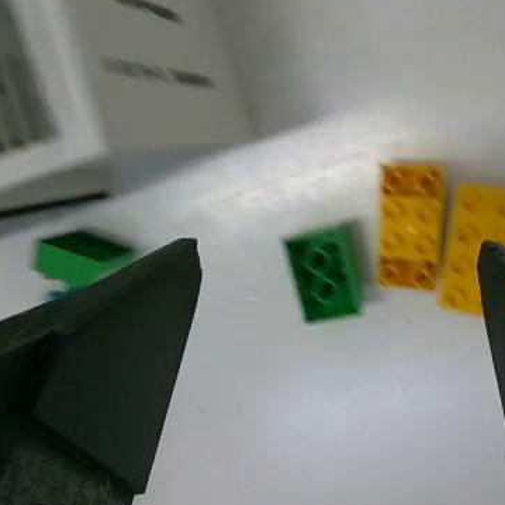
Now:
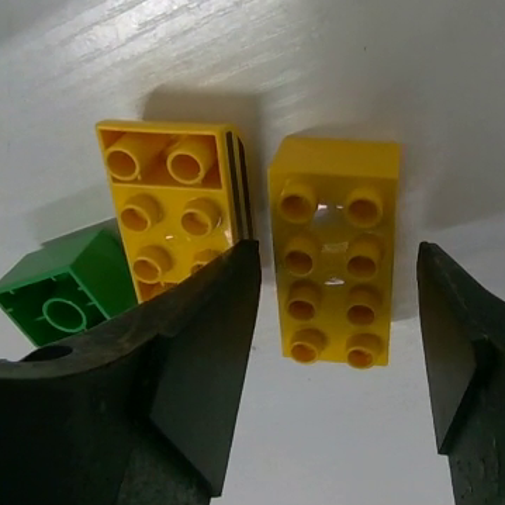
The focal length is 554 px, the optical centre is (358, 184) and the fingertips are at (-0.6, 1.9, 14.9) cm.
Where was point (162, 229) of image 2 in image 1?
[403, 220]
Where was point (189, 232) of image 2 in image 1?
[418, 222]
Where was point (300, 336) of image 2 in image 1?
[451, 293]
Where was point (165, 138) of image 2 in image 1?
[415, 171]
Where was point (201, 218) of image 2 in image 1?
[426, 215]
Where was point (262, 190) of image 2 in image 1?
[451, 205]
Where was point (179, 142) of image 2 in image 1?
[423, 174]
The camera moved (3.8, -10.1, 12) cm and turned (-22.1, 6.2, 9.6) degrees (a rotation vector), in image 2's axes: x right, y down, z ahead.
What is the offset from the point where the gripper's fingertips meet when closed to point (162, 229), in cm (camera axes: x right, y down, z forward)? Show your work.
In image 1: (403, 220)
Lens distortion: small
With the camera's turn undone = (403, 220) rotated by (22.1, -6.2, -9.6) degrees = (330, -2)
Disparity in y = -2 - 229 = -231 px
Pixels from centre = -2 - 184 = -186 px
Depth = (focal length * move down - pixels from centre * move ahead) / disparity = (554 * (-10.1) - (-186) * 12) / (-231) = (-5595.4 - (-2232)) / (-231) = -3363.4 / (-231) = 14.6 cm
Right of the camera = (x - centre x) * depth / focal length = (162 - 358) * 14.6 / 554 = -5.2 cm
Down from the camera = (y - centre y) * depth / focal length = (229 - 184) * 14.6 / 554 = 1.2 cm
From the fingertips = (right, down, depth) - fingertips = (-5.2, 1.2, 14.6) - (-0.6, 1.9, 14.9) = (-4.6, -0.7, -0.3) cm
If I closed now, would that point be between the fingertips? maybe
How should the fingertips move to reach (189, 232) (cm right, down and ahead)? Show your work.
In image 1: (418, 222)
Lens distortion: small
With the camera's turn undone = (418, 222) rotated by (22.1, -6.2, -9.6) degrees = (346, -3)
Disparity in y = -3 - 232 = -235 px
Pixels from centre = -3 - 184 = -187 px
Depth = (focal length * move down - pixels from centre * move ahead) / disparity = (554 * (-10.1) - (-187) * 12) / (-235) = (-5595.4 - (-2244)) / (-235) = -3351.4 / (-235) = 14.3 cm
Right of the camera = (x - centre x) * depth / focal length = (189 - 358) * 14.3 / 554 = -4.4 cm
Down from the camera = (y - centre y) * depth / focal length = (232 - 184) * 14.3 / 554 = 1.2 cm
From the fingertips = (right, down, depth) - fingertips = (-4.4, 1.2, 14.3) - (-0.6, 1.9, 14.9) = (-3.8, -0.7, -0.6) cm
If I closed now, would that point be between the fingertips? maybe
